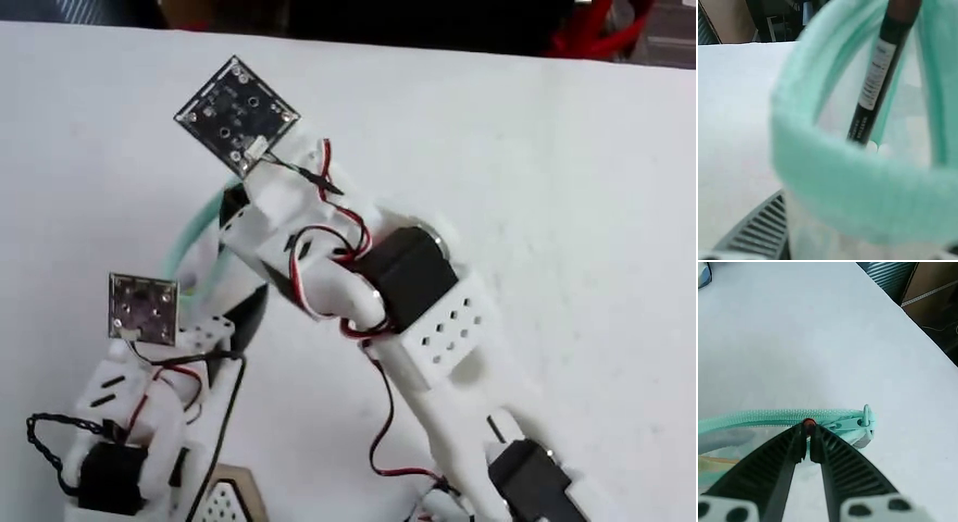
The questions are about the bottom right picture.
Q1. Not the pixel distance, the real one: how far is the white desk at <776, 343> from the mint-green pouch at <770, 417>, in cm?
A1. 24.2 cm

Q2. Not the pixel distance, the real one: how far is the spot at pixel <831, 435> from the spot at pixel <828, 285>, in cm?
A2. 39.6 cm

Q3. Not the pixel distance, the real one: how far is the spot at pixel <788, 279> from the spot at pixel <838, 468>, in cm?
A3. 42.0 cm

